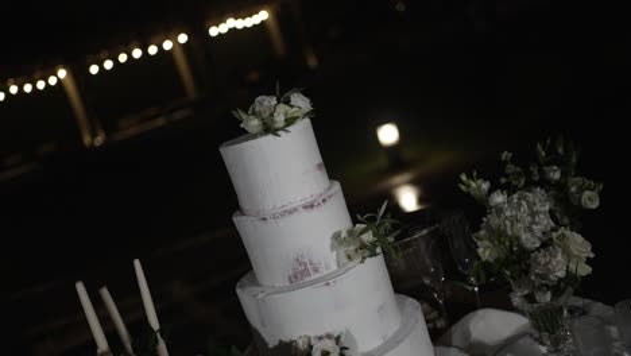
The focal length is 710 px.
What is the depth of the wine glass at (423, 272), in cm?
249.2
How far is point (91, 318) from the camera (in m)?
1.78
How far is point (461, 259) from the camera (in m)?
2.49
